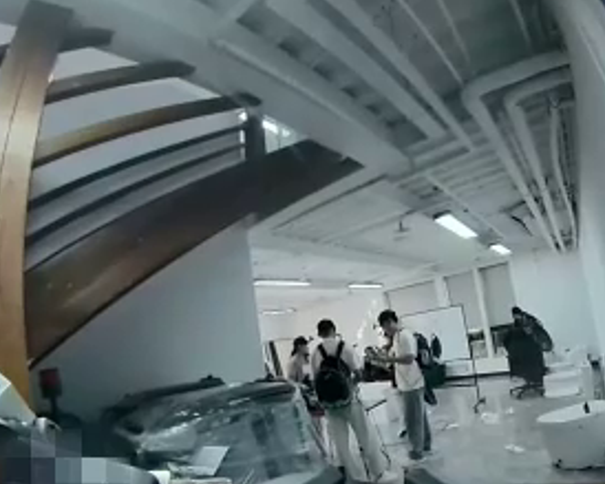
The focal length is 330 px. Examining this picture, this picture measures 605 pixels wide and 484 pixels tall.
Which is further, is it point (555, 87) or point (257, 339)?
point (257, 339)

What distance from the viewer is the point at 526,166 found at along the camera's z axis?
228.0cm

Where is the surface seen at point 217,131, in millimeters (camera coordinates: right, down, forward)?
(-854, -1100, 3372)

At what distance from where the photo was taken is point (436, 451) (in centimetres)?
312.0

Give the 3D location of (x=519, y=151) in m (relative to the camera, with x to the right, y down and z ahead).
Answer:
(1.465, -0.687, 2.016)

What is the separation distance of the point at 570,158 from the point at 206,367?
3332 millimetres

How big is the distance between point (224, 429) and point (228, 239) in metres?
2.17

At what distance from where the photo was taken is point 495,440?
2.91m

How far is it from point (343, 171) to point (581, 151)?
5.353 ft

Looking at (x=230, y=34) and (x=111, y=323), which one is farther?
(x=111, y=323)

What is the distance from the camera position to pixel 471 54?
1.64 metres

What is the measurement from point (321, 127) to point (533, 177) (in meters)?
1.94

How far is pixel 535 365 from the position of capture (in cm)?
391.9

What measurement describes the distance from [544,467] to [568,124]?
287.6 centimetres

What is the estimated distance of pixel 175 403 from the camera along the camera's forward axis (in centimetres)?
109.8

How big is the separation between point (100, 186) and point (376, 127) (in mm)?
2012

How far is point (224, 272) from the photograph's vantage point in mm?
2904

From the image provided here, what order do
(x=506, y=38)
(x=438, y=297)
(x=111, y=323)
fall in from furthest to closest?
(x=438, y=297), (x=111, y=323), (x=506, y=38)

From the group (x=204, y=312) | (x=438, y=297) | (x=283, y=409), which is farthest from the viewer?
(x=438, y=297)

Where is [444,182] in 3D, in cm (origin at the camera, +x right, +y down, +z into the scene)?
(132.7, -60.3, 300.6)

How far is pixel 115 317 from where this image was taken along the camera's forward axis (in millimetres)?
2103

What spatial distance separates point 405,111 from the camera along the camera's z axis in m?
1.70

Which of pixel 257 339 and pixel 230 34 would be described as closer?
pixel 230 34
